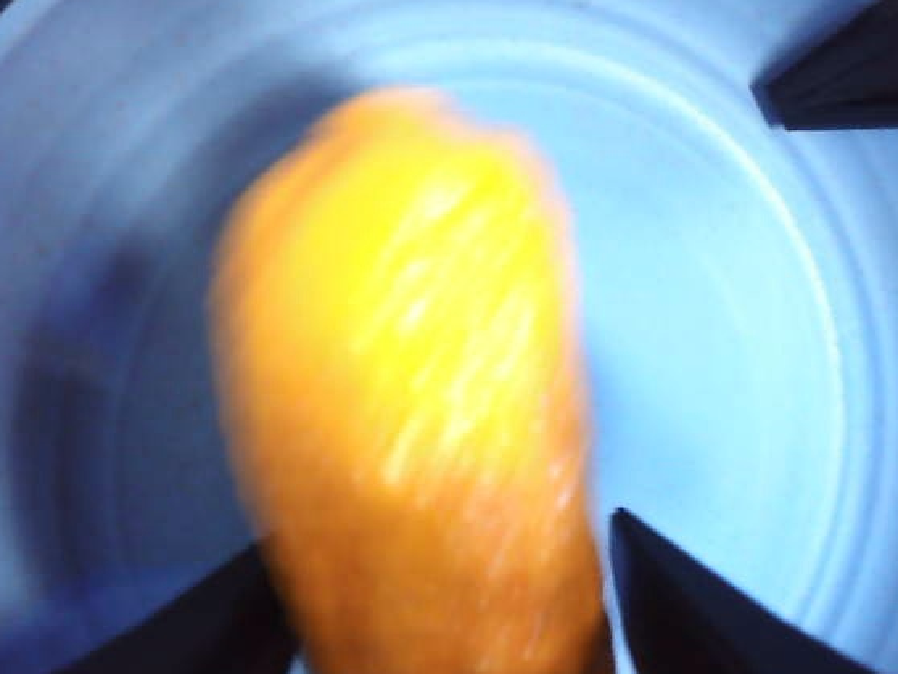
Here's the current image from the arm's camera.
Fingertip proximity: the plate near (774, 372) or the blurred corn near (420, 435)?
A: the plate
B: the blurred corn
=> B
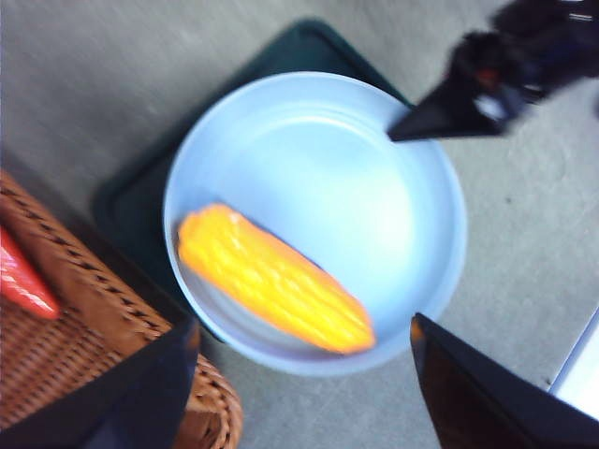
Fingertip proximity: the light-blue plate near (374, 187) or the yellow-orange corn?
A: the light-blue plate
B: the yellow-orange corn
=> B
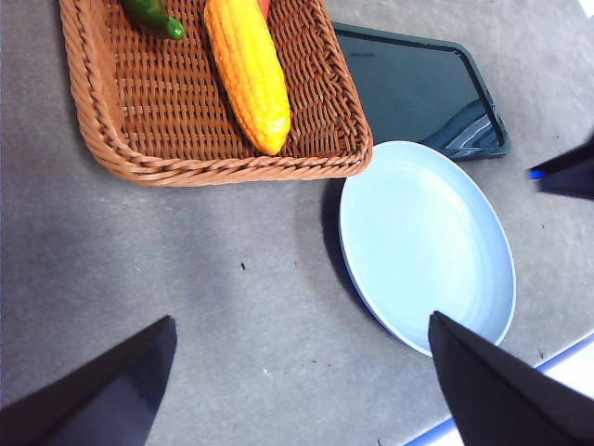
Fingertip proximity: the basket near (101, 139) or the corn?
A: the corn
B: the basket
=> B
